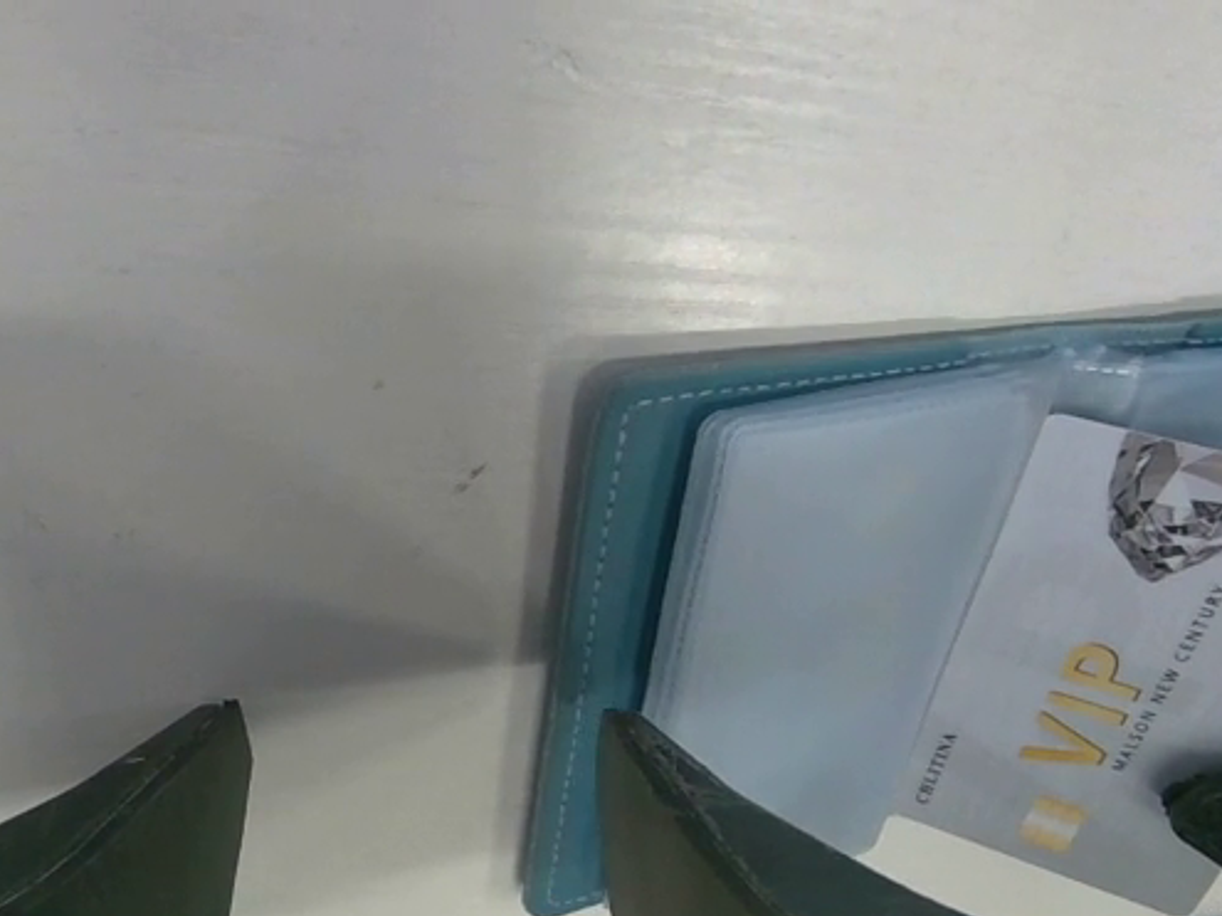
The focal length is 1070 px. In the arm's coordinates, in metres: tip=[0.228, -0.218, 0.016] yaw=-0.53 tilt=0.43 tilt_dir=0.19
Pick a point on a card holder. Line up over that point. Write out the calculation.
Card holder: pixel (1163, 351)
Going straight down, the gripper lands at: (404, 684)
Offset right in the picture ≈ 0.120 m
Offset up in the picture ≈ 0.039 m
Picture right, in the arm's axes = (cos(yaw), sin(yaw)) = (cos(-0.53), sin(-0.53)) = (0.863, -0.506)
Picture up, in the arm's axes = (-sin(yaw), cos(yaw)) = (0.506, 0.863)
Move = offset right × picture right + offset up × picture up = 0.120 × (0.863, -0.506) + 0.039 × (0.506, 0.863) = (0.123, -0.027) m
Goal = tip + move = (0.228, -0.218) + (0.123, -0.027) = (0.351, -0.245) m
Distance to move = √(0.123² + (-0.027)²) = 0.126 m
Already lined up (within 0.02 m)? 0.126 ≥ 0.02, so no
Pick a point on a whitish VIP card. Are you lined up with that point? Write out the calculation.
Whitish VIP card: pixel (1201, 581)
Going straight down, the gripper lands at: (404, 684)
Offset right in the picture ≈ 0.119 m
Offset up in the picture ≈ 0.010 m
Picture right, in the arm's axes = (cos(yaw), sin(yaw)) = (cos(-0.53), sin(-0.53)) = (0.863, -0.506)
Picture up, in the arm's axes = (-sin(yaw), cos(yaw)) = (0.506, 0.863)
Move = offset right × picture right + offset up × picture up = 0.119 × (0.863, -0.506) + 0.010 × (0.506, 0.863) = (0.108, -0.052) m
Goal = tip + move = (0.228, -0.218) + (0.108, -0.052) = (0.336, -0.270) m
Distance to move = √(0.108² + (-0.052)²) = 0.120 m
Lined up (within 0.02 m)? 0.120 ≥ 0.02, so no
